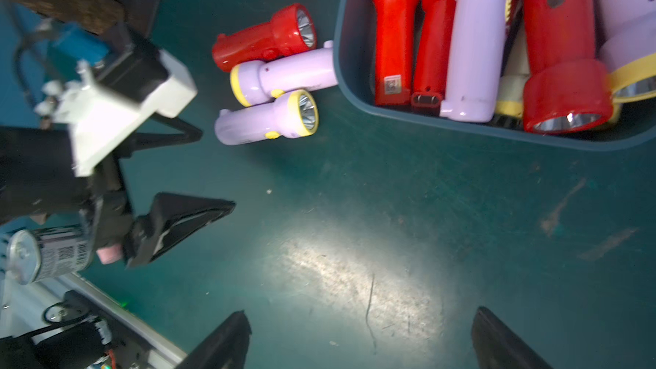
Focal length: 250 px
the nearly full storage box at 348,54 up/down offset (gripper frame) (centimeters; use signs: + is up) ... 9.1
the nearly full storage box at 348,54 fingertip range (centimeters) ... 21.3
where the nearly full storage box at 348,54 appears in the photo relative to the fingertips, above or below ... above
